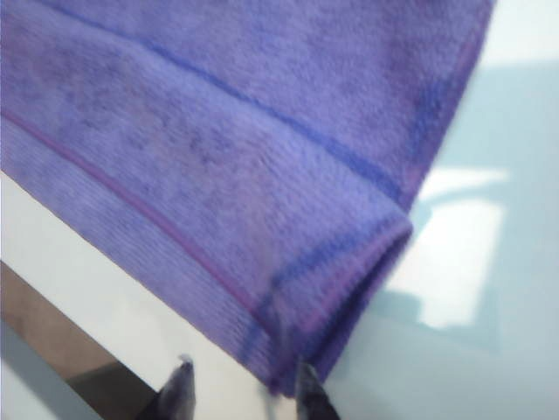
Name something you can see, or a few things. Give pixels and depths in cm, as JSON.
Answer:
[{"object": "cloth", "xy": [262, 175], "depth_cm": 13.5}]

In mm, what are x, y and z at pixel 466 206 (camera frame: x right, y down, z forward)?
(53, -1, 116)

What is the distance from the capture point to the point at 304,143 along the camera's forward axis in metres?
0.130

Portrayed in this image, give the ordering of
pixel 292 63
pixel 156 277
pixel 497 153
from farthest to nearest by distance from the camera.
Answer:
1. pixel 156 277
2. pixel 292 63
3. pixel 497 153

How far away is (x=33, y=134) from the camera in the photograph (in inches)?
7.42

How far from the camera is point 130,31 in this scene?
0.528 feet

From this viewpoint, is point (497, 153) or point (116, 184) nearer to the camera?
point (497, 153)

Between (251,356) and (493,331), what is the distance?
0.266 feet

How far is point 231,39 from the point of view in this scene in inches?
5.53

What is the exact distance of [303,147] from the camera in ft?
0.427

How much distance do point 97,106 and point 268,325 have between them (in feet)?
0.380

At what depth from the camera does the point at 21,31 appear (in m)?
0.181

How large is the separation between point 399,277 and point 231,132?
7.4cm

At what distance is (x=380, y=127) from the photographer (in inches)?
4.76

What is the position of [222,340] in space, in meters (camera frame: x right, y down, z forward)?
(-0.024, 0.050, 0.151)

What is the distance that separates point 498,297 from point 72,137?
0.177 meters

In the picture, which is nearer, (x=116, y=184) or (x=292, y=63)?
(x=292, y=63)

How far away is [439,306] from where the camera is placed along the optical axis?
12.2 cm
